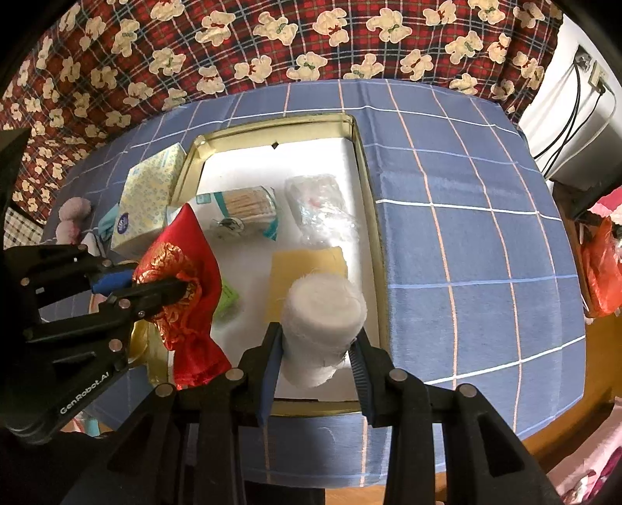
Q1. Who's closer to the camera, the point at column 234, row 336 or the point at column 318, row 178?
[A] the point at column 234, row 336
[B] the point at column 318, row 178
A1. A

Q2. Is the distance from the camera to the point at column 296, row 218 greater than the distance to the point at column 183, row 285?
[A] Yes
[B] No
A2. A

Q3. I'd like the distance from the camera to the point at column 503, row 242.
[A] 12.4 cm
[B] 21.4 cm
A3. B

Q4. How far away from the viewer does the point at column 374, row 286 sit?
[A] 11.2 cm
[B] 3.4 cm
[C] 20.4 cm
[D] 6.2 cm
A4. C

